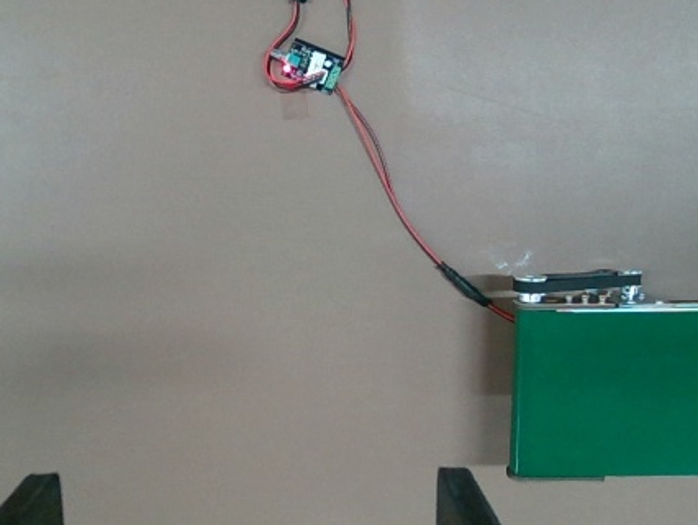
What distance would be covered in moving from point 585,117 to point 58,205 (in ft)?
1.622

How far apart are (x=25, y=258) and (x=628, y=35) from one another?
1.943 ft

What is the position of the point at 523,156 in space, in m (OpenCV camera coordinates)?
(0.160, -0.098, 0.599)

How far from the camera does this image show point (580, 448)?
0.572 metres

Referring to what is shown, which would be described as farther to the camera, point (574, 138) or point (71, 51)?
point (574, 138)

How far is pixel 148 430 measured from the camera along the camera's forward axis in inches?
23.92

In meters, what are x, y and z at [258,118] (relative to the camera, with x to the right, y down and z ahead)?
(-0.084, -0.131, 0.572)

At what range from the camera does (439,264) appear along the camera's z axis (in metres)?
0.605

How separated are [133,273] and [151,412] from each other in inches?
5.42

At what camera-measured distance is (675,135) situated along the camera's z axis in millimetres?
608

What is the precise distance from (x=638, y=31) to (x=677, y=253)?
20.9 centimetres

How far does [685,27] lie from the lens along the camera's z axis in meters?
0.593

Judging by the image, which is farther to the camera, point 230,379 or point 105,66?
point 230,379

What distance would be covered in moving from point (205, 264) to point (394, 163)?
19.9 cm

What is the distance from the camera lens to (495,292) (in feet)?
2.024

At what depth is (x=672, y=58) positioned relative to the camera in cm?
59.7

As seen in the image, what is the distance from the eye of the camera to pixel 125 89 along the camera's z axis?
558 mm

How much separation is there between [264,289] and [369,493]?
0.750 feet

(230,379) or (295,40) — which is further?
(230,379)

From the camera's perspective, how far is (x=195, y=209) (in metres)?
0.580

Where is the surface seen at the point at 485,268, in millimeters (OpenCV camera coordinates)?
(128, 5, 612)
